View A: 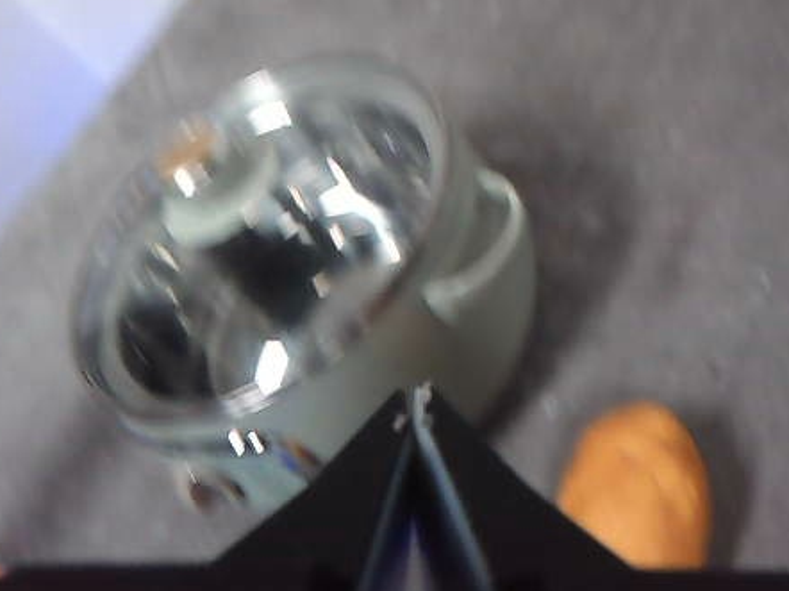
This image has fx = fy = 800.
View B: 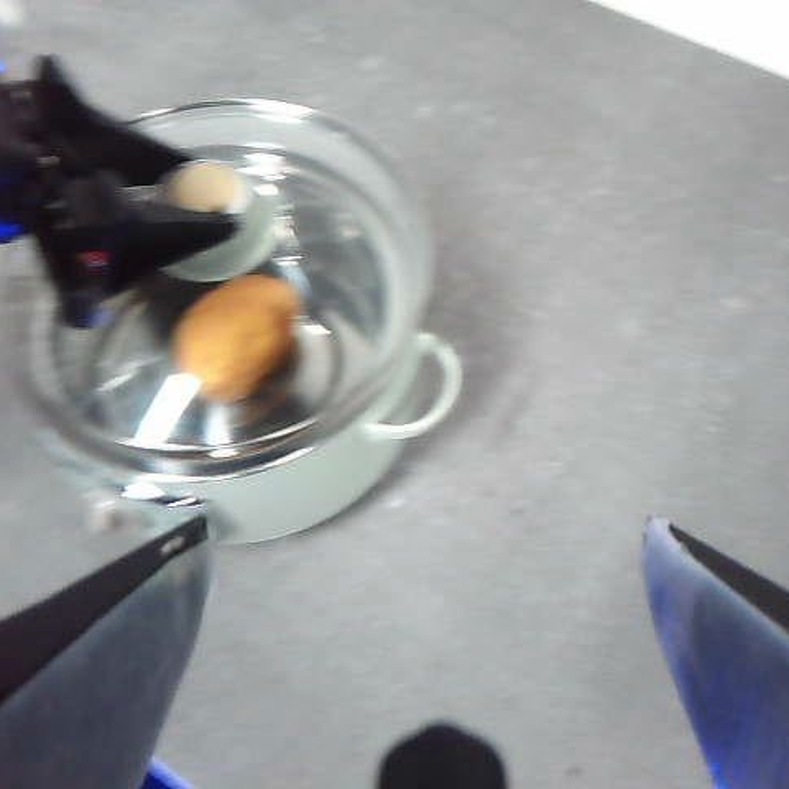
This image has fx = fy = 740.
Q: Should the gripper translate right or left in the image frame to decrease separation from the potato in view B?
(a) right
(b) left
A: b
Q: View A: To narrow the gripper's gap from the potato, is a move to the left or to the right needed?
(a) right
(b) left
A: a
